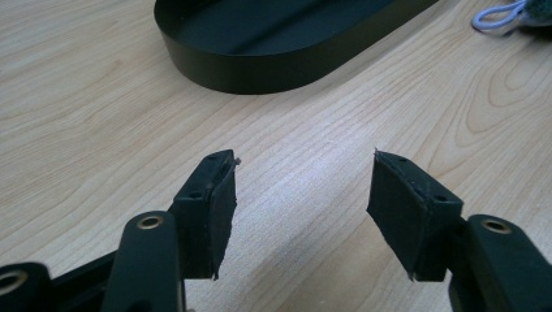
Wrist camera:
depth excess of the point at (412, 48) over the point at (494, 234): 15 centimetres
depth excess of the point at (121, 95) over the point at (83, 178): 4 centimetres
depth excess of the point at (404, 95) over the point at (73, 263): 5 centimetres
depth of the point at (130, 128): 18 centimetres
